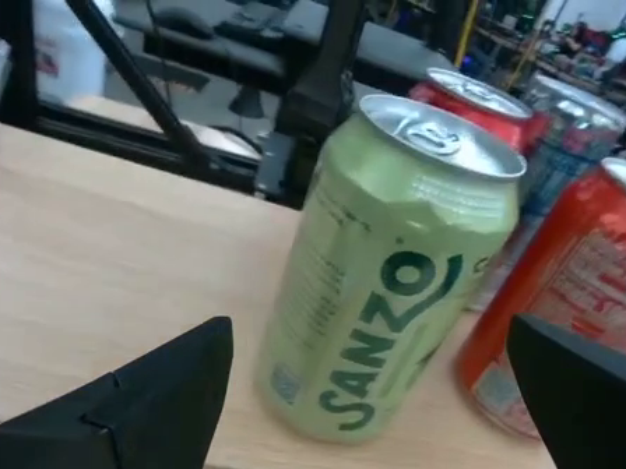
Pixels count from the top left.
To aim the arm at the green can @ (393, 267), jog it 7mm right and 4mm up.
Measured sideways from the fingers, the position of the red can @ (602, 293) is 91mm right.
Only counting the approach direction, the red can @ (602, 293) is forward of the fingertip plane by 58mm.
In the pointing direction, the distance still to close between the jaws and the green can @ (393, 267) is 29mm.
